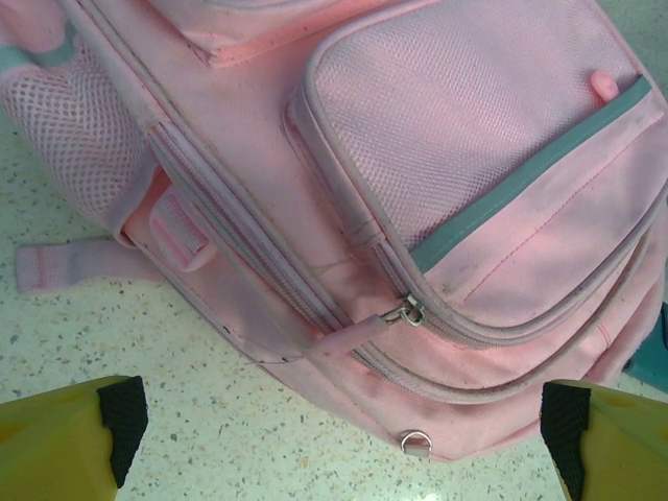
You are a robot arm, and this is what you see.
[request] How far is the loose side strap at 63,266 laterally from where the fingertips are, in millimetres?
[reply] 153 mm left
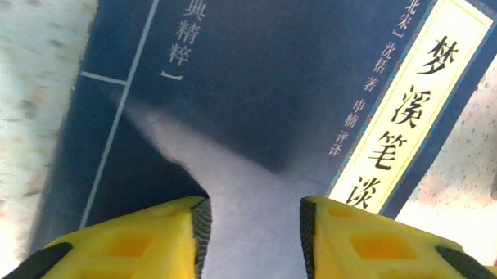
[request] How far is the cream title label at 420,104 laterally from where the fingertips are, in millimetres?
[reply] 65 mm right
